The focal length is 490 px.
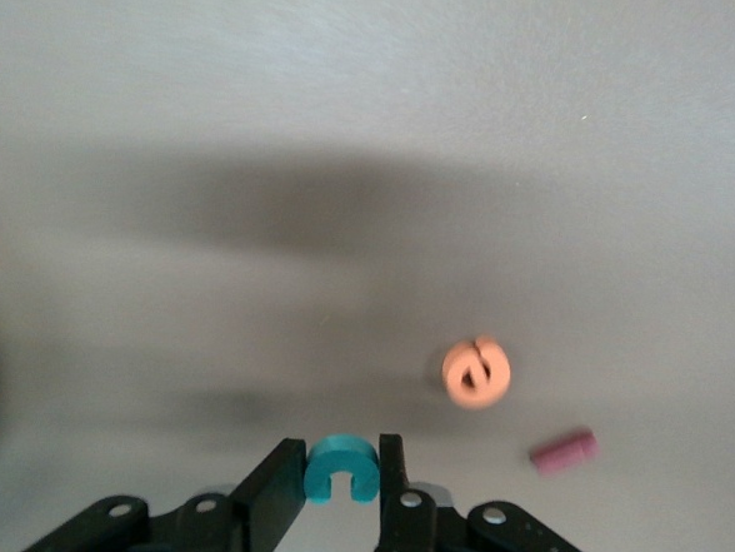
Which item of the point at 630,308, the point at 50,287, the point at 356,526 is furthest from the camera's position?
the point at 356,526

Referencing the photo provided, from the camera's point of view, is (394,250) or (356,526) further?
(356,526)

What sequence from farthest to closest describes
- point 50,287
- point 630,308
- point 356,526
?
point 356,526 > point 630,308 > point 50,287

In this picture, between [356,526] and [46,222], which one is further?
[356,526]

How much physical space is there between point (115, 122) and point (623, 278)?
19.1cm

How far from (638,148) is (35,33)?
0.659 ft

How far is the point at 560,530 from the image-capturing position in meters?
0.227

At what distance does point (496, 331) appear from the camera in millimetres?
191

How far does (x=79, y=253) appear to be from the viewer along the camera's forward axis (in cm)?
16.7

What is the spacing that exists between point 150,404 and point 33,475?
58 millimetres

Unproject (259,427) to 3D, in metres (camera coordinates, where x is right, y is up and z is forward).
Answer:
(-0.044, -0.061, 0.195)

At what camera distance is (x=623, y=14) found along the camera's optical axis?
158mm

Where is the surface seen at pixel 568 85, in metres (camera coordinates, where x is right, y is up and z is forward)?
(0.068, 0.064, 0.163)

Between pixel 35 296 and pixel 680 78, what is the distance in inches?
9.36

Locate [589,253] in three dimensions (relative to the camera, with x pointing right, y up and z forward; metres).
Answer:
(0.084, 0.009, 0.184)

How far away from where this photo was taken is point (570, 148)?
170 millimetres

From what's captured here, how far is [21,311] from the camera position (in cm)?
17.1

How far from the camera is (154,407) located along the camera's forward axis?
18.8cm

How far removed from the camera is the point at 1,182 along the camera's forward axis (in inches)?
6.20

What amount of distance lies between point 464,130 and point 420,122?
0.015 metres

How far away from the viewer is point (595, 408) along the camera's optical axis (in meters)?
0.207

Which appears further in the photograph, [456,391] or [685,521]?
[685,521]

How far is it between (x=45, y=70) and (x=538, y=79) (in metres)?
0.157
